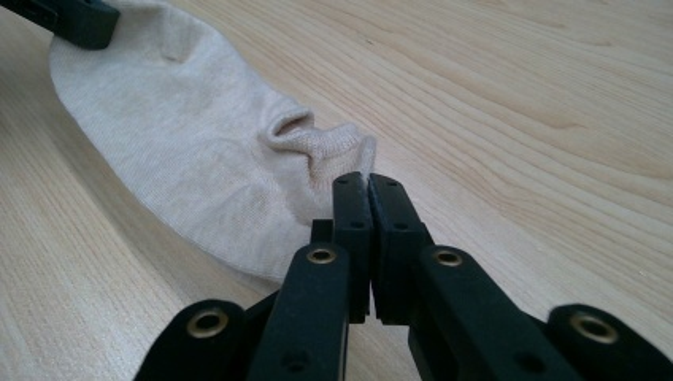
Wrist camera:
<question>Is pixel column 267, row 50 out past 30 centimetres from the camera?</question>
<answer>nope</answer>
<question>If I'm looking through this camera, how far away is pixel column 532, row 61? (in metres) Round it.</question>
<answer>0.22 metres or so.</answer>
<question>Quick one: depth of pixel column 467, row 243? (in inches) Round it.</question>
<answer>6 inches or so.</answer>
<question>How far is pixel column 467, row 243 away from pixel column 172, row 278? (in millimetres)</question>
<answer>Approximately 122 millimetres.</answer>
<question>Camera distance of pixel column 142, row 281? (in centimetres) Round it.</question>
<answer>Pixel column 142, row 281 sits about 14 centimetres away.</answer>
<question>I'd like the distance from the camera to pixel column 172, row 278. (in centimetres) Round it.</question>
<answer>It's 14 centimetres away.</answer>
